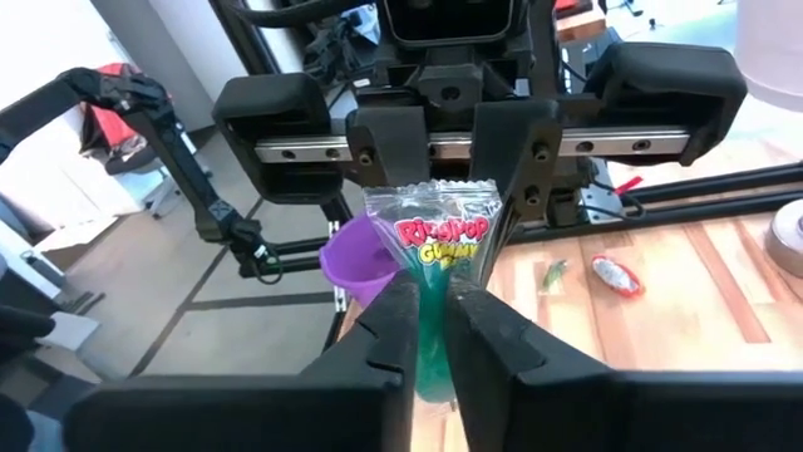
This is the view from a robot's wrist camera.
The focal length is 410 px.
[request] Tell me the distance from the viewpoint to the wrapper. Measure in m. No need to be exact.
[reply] 0.12 meters.
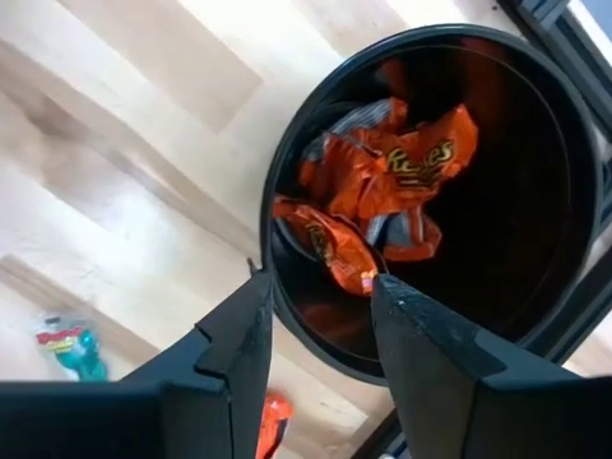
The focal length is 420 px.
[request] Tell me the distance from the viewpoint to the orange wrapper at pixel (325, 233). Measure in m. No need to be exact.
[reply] 0.23 meters.
